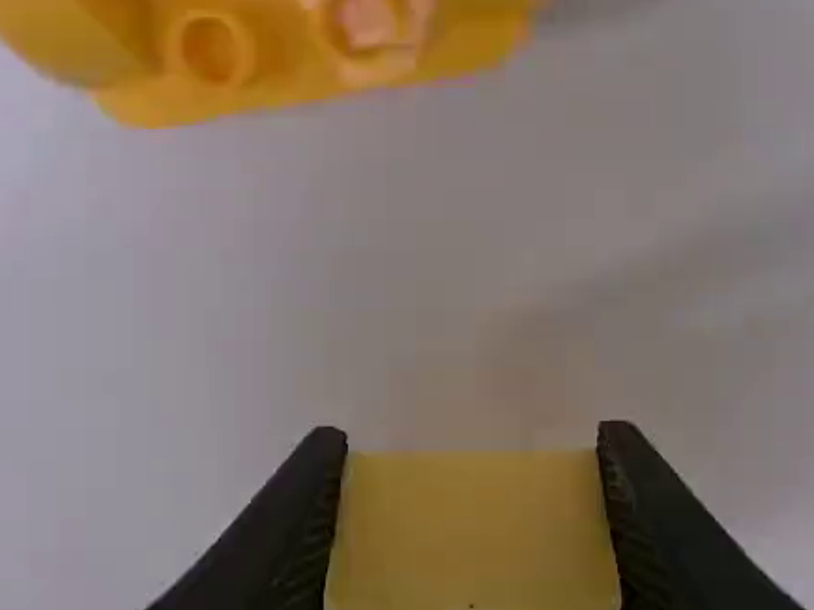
### my fingertips and the yellow block at (472, 545), less than 0.03 m apart? Yes or no?
Yes.

